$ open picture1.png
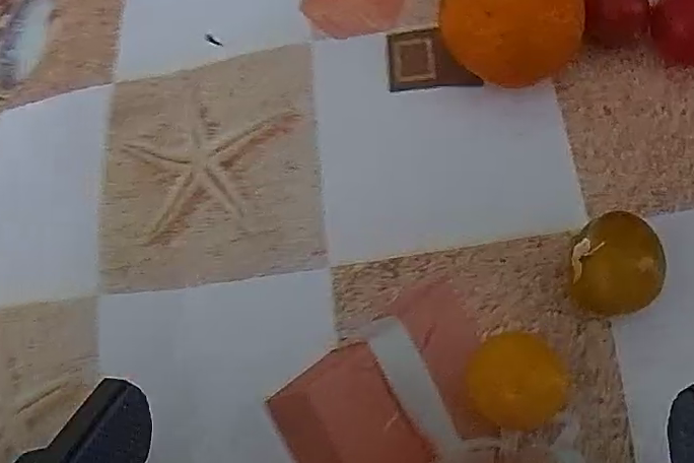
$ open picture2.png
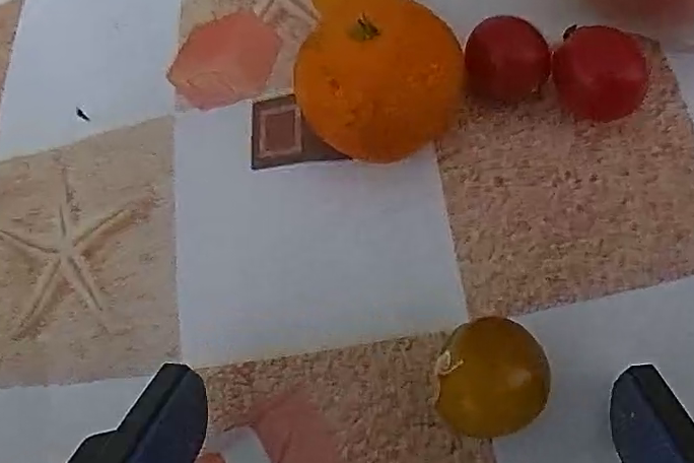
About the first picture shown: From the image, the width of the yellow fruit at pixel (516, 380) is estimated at 1 inch.
